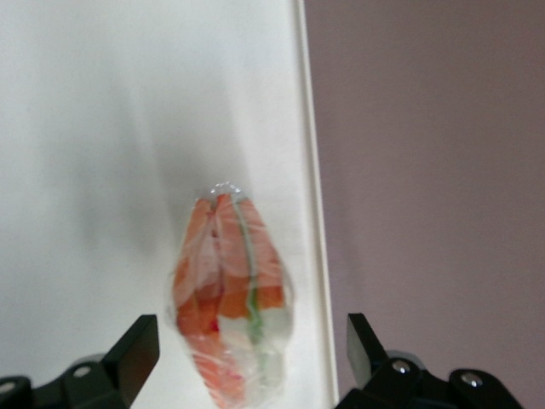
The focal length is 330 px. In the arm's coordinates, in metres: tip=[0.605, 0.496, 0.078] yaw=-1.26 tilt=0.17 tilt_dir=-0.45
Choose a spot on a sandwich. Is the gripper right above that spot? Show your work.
Sandwich: pixel (228, 298)
Spot straight below the gripper: (255, 317)
Offset right in the image ≈ -0.012 m
Offset up in the image ≈ 0.009 m
Image right, in the arm's axes = (cos(yaw), sin(yaw)) = (cos(-1.26), sin(-1.26)) = (0.306, -0.952)
Image up, in the arm's axes = (-sin(yaw), cos(yaw)) = (0.952, 0.306)
Move = offset right * image right + offset up * image up = -0.012 * (0.306, -0.952) + 0.009 * (0.952, 0.306) = (0.005, 0.014) m
Goal = tip + move = (0.605, 0.496) + (0.005, 0.014) = (0.610, 0.510) m
Distance to move = sqrt(0.005^2 + 0.014^2) = 0.015 m
Lined up (within 0.02 m)? 0.015 < 0.02, so yes
